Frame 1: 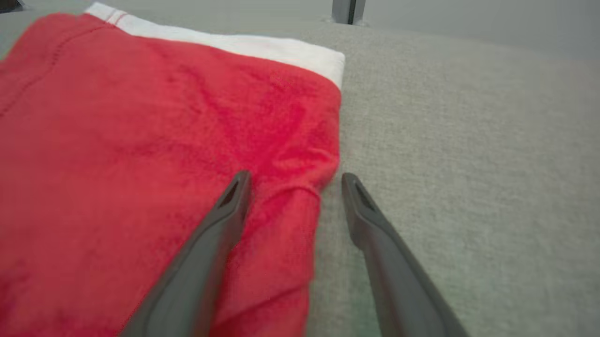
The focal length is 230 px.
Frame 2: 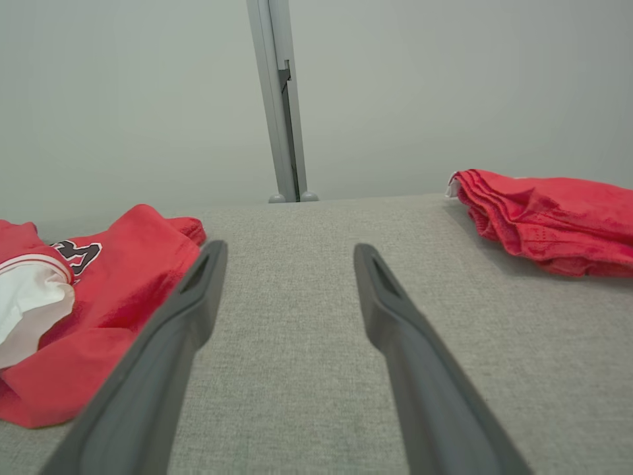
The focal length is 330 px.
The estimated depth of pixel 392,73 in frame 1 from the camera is 6.3 inches.
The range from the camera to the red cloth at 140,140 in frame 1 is 4.2 inches.
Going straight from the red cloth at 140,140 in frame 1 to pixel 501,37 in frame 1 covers 22.9 inches.
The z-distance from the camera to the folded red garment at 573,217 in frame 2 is 9.0 inches.
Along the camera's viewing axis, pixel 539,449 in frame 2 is 5.9 inches out.
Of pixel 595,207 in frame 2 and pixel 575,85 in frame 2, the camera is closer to pixel 595,207 in frame 2.
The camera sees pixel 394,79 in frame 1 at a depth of 6.1 inches.
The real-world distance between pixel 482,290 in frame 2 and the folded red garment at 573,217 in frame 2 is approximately 3.1 inches.
